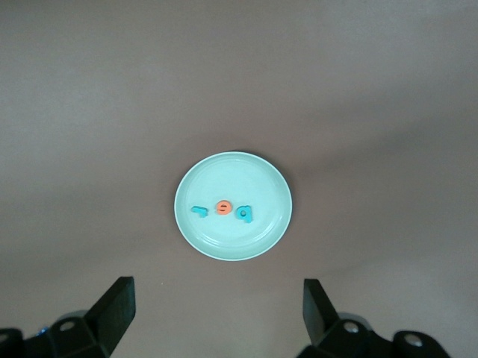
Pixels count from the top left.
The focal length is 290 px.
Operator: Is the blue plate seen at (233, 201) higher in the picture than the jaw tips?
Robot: yes
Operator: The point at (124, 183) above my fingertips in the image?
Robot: yes
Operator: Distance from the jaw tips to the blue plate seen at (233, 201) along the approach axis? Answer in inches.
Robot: 13 in
